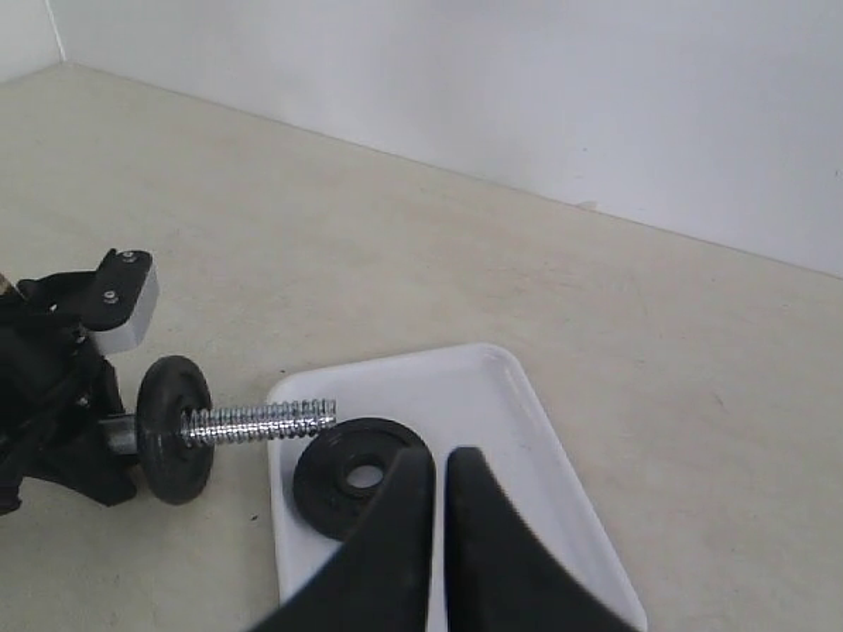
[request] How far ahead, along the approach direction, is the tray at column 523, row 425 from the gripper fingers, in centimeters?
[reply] About 34.5 cm
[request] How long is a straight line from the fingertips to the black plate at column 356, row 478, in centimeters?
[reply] About 36.2 cm
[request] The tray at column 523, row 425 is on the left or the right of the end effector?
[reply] Right
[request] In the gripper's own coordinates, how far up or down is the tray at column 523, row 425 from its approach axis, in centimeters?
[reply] 18.6 cm down
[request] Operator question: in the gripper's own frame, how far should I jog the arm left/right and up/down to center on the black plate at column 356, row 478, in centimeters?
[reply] 5.8 cm left and 19.8 cm down
